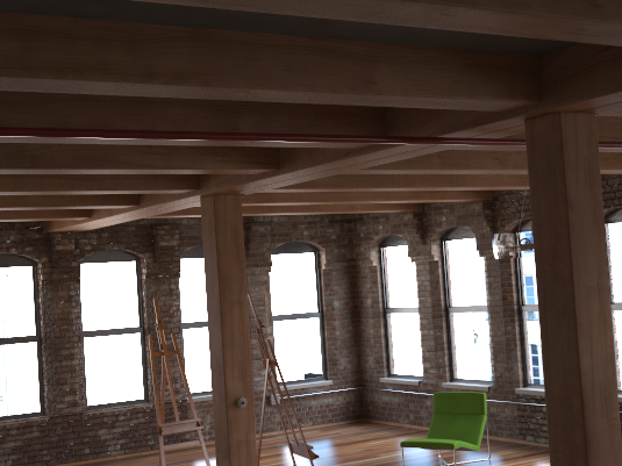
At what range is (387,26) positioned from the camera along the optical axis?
15.9 feet

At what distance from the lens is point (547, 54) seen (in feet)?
18.8

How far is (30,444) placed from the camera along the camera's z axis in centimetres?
1331

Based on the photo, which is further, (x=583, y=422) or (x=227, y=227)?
(x=227, y=227)

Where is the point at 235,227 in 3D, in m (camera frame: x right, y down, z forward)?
(-0.71, -0.05, 9.65)

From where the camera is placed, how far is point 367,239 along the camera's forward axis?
51.6 feet

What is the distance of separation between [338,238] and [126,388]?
160 inches

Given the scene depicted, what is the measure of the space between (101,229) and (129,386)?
2.21 metres

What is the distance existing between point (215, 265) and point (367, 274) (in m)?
6.52

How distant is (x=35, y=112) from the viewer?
5.73 m

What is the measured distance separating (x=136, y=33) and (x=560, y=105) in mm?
2429

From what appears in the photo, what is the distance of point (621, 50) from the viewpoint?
528cm

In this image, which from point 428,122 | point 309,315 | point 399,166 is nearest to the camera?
point 428,122

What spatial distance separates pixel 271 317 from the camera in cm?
1541

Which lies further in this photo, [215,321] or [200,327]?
[200,327]

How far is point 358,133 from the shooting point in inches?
271

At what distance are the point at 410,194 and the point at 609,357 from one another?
685cm

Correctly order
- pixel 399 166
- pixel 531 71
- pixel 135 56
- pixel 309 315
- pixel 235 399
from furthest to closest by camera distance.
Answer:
pixel 309 315, pixel 235 399, pixel 399 166, pixel 531 71, pixel 135 56

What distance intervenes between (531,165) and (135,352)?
9332mm

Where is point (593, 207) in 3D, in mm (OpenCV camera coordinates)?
(1619, -147, 5909)

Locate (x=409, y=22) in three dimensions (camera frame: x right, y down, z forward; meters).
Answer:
(0.36, -0.76, 3.73)

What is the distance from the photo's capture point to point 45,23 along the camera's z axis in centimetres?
429

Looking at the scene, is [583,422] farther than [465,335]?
No
